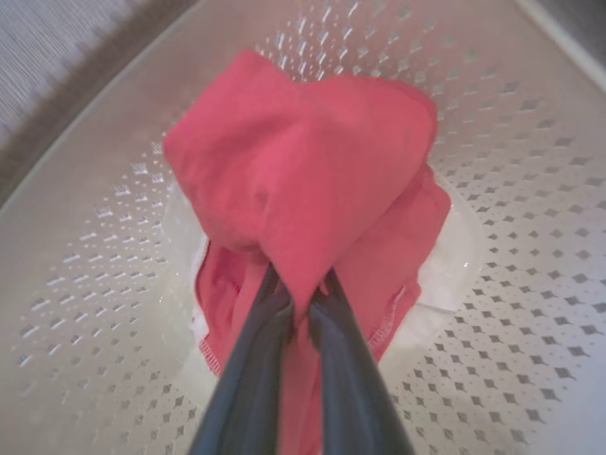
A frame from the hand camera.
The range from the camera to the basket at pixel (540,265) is 6.9in.
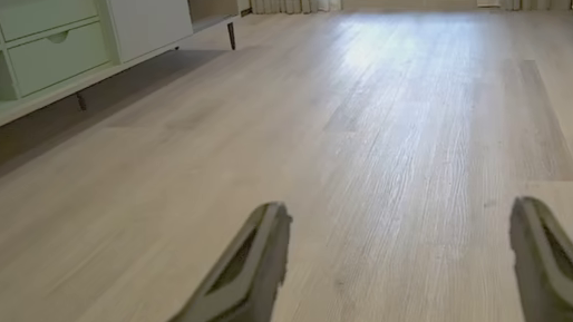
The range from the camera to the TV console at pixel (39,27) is 64.2in.
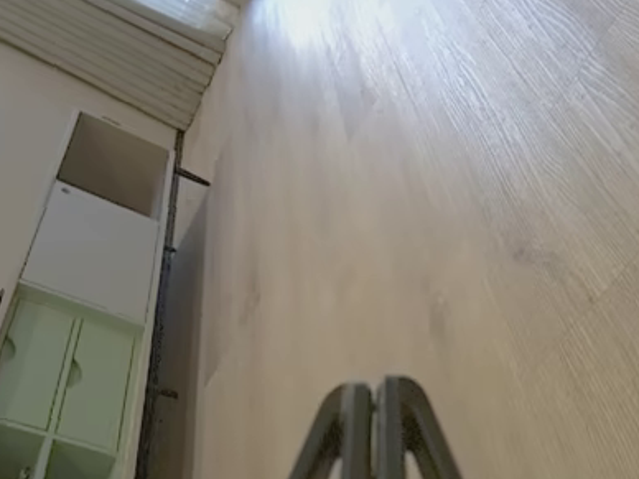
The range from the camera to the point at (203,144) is 128.6in.
